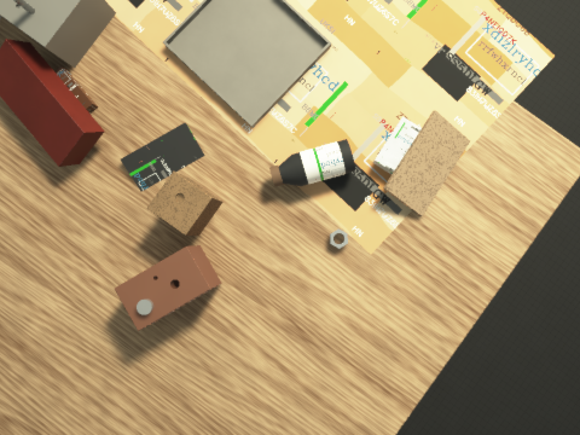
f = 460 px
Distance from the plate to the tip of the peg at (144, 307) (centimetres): 0.7 centimetres
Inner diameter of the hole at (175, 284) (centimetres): 1.3 centimetres
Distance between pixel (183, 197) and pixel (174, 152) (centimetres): 10.1 centimetres
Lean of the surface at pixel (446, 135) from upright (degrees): 67 degrees
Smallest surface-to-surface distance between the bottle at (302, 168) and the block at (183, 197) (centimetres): 8.4 centimetres
